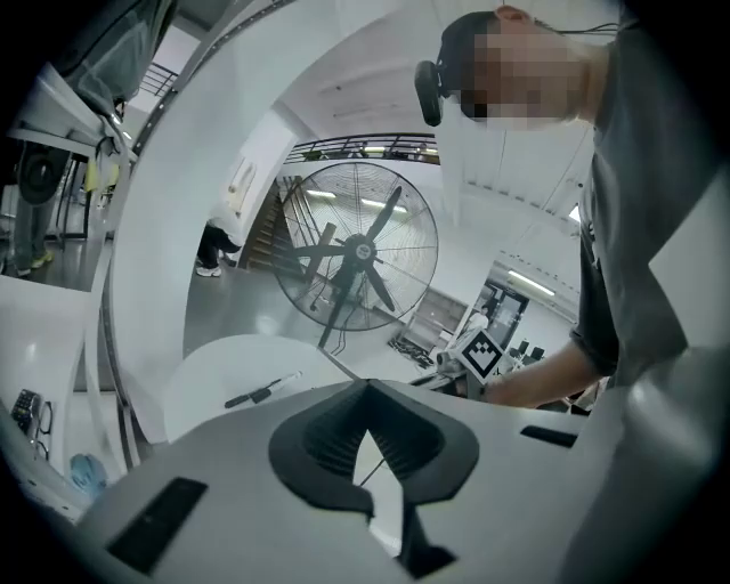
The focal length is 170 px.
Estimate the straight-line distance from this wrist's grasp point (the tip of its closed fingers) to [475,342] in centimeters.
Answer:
19.5

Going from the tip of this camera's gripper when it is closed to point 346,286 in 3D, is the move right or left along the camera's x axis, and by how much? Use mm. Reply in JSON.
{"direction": "left", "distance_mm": 93}

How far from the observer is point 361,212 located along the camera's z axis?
0.707m

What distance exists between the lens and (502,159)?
1.352m

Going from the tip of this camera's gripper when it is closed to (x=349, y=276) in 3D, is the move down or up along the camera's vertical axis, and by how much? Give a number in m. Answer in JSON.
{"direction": "up", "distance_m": 0.117}

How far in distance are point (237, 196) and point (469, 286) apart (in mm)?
4328

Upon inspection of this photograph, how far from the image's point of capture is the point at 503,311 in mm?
3227

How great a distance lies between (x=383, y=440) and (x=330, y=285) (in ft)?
2.462

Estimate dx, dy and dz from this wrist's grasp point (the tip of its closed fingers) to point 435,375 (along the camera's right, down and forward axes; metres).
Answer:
(0.115, 0.096, 0.157)

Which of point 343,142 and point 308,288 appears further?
point 343,142

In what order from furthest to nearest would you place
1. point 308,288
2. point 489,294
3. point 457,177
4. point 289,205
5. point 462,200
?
1. point 489,294
2. point 462,200
3. point 457,177
4. point 308,288
5. point 289,205

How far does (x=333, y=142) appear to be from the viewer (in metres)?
3.579

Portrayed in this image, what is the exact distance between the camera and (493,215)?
2298 mm

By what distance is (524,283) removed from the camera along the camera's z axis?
2.965 m

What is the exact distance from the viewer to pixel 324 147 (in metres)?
3.654

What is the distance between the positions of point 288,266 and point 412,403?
2.505 feet

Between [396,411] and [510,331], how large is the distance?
4586 mm

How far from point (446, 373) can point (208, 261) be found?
209.8cm

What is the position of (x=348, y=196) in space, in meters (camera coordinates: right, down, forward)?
(-0.066, -0.400, 0.679)

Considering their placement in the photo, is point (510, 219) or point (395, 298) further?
point (510, 219)

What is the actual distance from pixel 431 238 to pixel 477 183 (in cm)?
222.9

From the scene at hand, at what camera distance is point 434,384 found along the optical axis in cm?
22.8

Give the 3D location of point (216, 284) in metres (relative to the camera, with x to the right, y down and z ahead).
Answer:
(-1.403, -0.052, 1.335)

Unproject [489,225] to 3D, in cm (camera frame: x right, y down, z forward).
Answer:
(231.4, -119.3, 262.8)

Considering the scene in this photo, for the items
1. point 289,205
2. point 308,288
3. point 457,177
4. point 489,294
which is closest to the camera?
point 289,205

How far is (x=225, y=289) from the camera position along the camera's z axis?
1.363 meters

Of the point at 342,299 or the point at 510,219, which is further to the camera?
the point at 510,219
